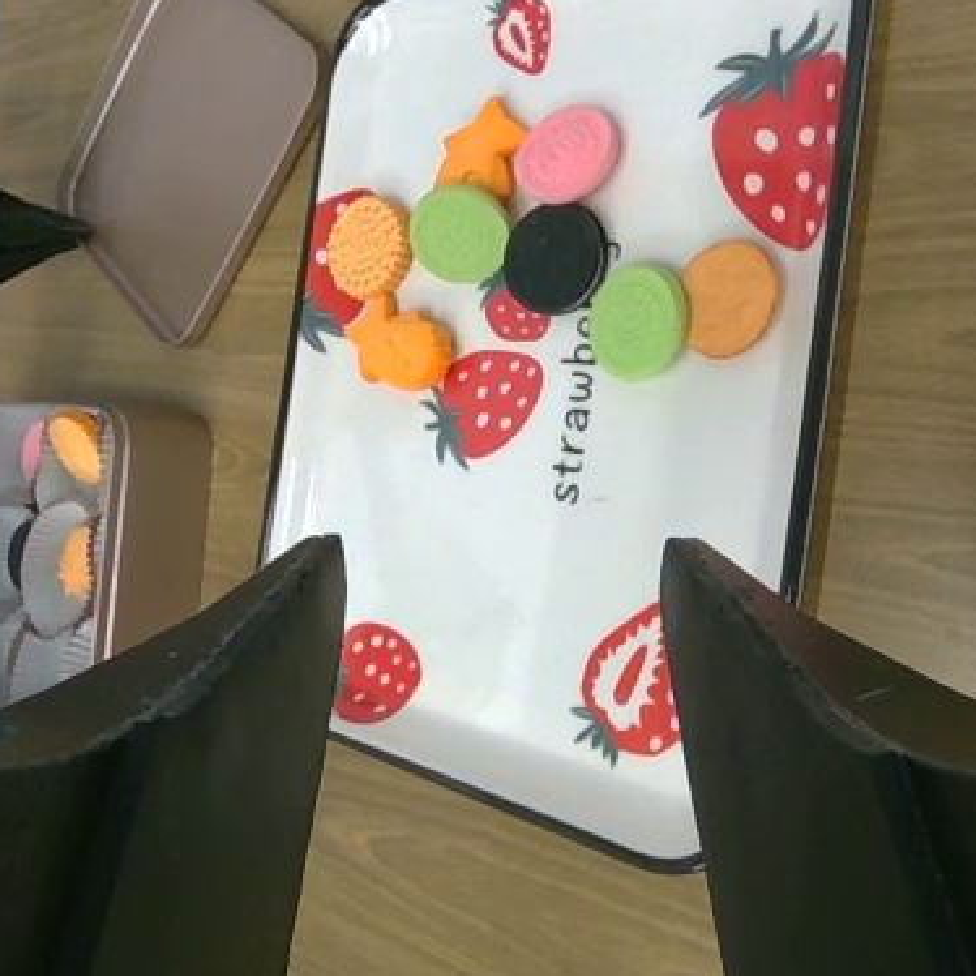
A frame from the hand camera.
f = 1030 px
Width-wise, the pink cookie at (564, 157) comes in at 0.046 metres.
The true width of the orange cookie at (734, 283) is 0.032 metres.
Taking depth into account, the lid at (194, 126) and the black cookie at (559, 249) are 0.288 metres apart.
